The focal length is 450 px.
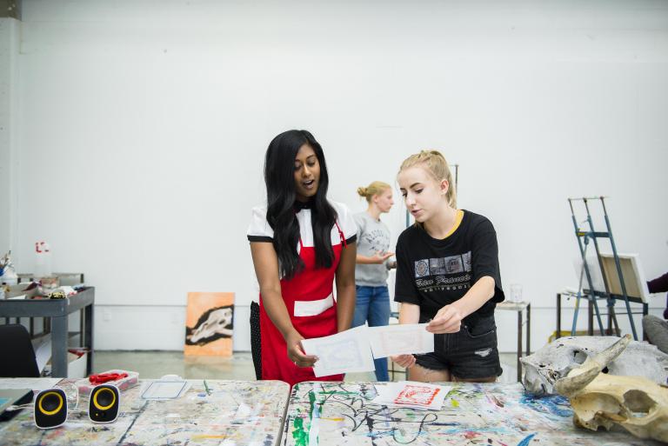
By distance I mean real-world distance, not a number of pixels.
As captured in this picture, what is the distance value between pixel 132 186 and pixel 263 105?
1.49m

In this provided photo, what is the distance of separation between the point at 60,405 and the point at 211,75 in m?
3.82

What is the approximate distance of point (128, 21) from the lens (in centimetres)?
433

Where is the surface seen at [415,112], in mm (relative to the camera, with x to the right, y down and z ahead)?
(793, -1077, 4379)

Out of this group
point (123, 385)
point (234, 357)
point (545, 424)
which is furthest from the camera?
point (234, 357)

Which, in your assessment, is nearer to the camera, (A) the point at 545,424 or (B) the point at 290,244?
(A) the point at 545,424

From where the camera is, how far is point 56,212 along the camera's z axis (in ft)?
14.1

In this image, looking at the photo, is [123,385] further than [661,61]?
No

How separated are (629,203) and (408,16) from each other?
2.82m

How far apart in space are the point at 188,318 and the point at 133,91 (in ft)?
7.36

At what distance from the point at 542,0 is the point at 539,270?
2.62 metres

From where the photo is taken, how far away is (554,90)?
4367mm

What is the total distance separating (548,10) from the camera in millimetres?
4352

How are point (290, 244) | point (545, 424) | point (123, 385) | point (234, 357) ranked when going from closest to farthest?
1. point (545, 424)
2. point (123, 385)
3. point (290, 244)
4. point (234, 357)

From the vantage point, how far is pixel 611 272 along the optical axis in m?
3.62

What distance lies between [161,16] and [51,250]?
8.13ft

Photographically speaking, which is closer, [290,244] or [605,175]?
[290,244]

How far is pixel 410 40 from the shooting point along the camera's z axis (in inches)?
172

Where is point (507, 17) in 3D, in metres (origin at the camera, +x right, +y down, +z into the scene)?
(1.68, -1.99, 4.35)

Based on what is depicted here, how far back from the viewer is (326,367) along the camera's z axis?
1.36m

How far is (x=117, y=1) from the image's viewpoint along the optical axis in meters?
4.30

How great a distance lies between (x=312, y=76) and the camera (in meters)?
4.36

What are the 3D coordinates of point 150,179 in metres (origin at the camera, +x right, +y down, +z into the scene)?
(-1.77, -0.42, 4.35)
